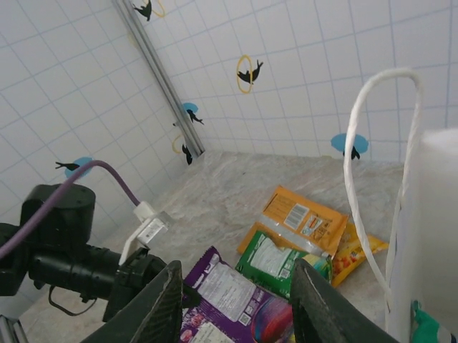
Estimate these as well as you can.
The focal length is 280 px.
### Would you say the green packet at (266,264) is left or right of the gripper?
right

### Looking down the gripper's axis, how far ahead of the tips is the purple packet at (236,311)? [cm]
16.8 centimeters

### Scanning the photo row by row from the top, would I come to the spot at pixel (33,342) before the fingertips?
no

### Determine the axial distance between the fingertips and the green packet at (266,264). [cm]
26.0 centimeters

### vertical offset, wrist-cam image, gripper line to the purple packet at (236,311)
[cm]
down: 23.8 centimeters

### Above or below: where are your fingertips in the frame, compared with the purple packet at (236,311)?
above

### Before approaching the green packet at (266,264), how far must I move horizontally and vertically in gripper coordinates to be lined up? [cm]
right: 4.9 centimeters / down: 24.7 centimeters

